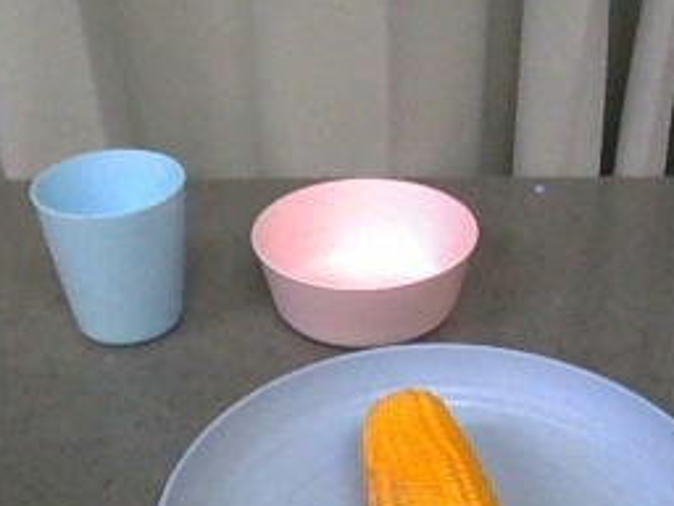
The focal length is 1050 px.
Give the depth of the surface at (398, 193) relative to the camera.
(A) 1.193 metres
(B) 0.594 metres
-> B
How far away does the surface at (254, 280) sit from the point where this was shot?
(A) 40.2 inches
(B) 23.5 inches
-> B
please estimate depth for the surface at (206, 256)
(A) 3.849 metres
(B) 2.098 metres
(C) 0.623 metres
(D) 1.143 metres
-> C
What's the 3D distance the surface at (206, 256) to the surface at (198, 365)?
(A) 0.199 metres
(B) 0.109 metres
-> B
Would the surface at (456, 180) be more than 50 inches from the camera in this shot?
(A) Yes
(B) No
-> B
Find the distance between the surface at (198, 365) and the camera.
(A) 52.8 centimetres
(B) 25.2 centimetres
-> A
